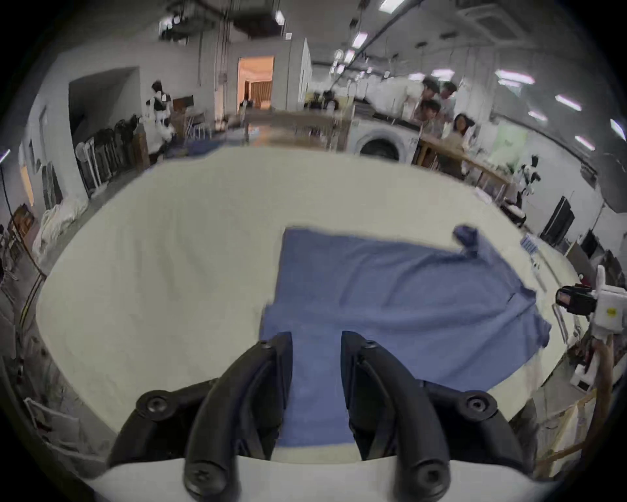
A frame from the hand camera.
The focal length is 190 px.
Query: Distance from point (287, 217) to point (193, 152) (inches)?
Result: 26.7 in.
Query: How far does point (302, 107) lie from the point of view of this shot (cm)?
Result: 212.0 cm.
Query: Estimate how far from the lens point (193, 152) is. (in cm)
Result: 65.6 cm.
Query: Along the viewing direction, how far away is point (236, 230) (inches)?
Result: 13.4 in.
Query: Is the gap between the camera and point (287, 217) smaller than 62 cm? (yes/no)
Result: Yes.
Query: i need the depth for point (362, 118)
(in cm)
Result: 111.5 cm.
